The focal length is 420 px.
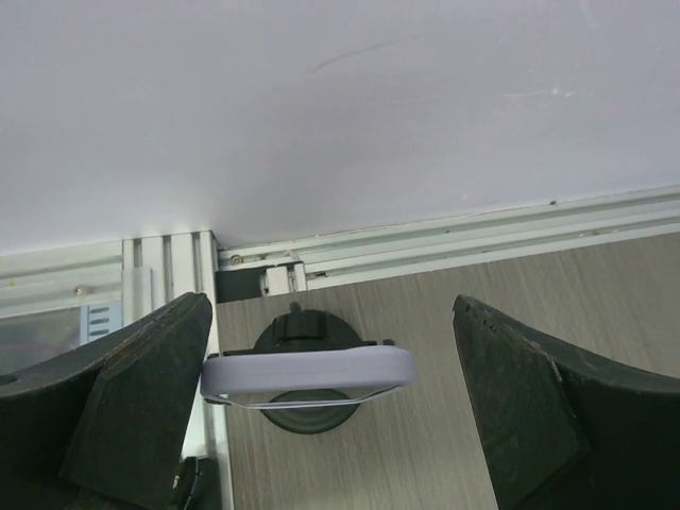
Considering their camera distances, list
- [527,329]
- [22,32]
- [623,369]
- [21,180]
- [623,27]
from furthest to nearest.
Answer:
[21,180]
[623,27]
[22,32]
[527,329]
[623,369]

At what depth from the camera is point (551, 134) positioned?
35.9 centimetres

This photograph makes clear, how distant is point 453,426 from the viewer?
0.384 m

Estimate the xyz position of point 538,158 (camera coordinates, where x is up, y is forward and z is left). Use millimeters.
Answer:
(95, 398, -189)

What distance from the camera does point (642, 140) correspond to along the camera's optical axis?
39.8 cm

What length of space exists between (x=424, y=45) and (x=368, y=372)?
201mm

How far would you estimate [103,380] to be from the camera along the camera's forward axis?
80 mm

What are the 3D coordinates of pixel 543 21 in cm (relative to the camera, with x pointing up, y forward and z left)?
(13.7, 24.1, -11.8)

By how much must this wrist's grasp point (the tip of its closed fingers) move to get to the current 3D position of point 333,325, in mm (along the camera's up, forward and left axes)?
(-46, 242, 4)

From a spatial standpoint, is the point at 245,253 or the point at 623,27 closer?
the point at 623,27

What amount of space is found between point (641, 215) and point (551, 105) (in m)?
0.259

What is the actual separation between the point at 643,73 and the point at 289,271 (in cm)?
34.2

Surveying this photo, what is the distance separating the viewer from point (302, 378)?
0.417 feet

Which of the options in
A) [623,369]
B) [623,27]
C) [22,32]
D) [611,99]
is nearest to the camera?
[623,369]

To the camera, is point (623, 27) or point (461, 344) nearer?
point (461, 344)

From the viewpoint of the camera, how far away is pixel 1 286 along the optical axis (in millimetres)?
402

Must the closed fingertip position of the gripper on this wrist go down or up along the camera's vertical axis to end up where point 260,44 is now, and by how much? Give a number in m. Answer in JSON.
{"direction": "up", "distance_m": 0.134}

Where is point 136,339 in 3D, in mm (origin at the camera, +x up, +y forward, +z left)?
(-20, 101, 50)

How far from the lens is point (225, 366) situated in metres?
0.130

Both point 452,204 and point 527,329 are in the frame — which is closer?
point 527,329

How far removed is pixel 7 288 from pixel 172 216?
18.0 centimetres

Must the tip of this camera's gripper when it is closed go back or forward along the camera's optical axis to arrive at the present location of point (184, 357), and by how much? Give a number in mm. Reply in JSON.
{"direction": "back", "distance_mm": 25}

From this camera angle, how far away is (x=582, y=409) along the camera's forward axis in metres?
0.074

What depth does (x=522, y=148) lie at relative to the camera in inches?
14.70

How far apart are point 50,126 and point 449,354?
0.368 meters

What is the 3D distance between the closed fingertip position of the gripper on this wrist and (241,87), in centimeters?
16.9

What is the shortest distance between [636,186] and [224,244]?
499mm
